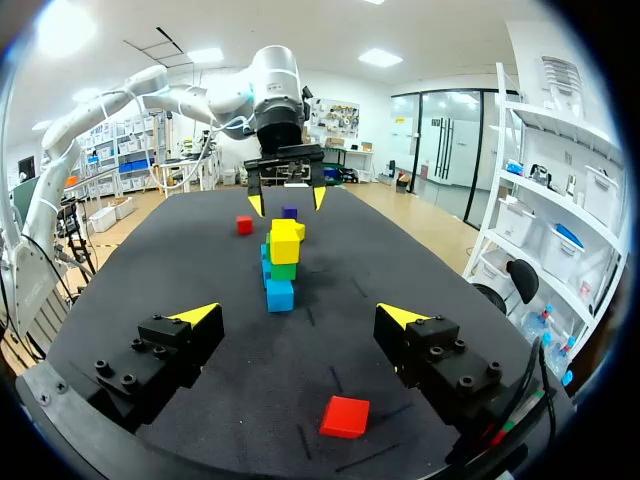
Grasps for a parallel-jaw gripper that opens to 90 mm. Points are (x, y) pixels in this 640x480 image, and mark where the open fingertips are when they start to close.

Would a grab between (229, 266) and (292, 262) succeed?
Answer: No

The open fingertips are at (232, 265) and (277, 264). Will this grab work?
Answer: No

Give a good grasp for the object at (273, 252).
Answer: [[262, 255], [305, 254]]

